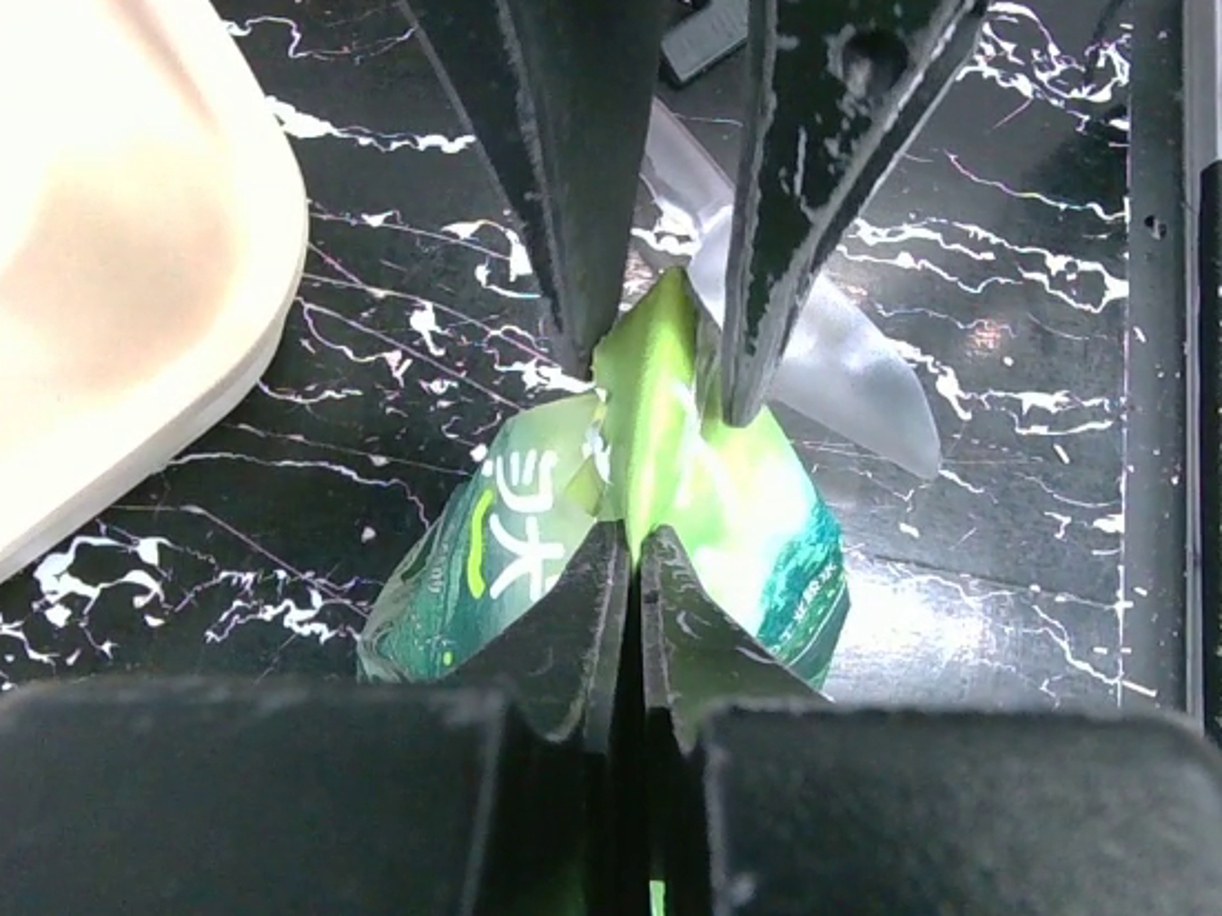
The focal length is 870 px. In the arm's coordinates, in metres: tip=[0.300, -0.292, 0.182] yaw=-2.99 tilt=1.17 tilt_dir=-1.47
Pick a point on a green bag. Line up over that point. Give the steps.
Green bag: pixel (644, 451)
Where the gripper would land: (633, 548)
Gap right in the picture ≈ 0.000 m
Gap up in the picture ≈ 0.014 m
Picture right, in the arm's axes = (cos(yaw), sin(yaw)) = (cos(-2.99), sin(-2.99)) = (-0.989, -0.151)
Picture up, in the arm's axes = (-sin(yaw), cos(yaw)) = (0.151, -0.989)
Move = gap right × picture right + gap up × picture up = 0.000 × (-0.989, -0.151) + 0.014 × (0.151, -0.989) = (0.002, -0.014) m
New position = tip + move = (0.300, -0.292) + (0.002, -0.014) = (0.302, -0.306) m
Length of the move = √(0.002² + (-0.014)²) = 0.014 m
Lined up before the move (within 0.02 m)? 0.014 < 0.02, so yes
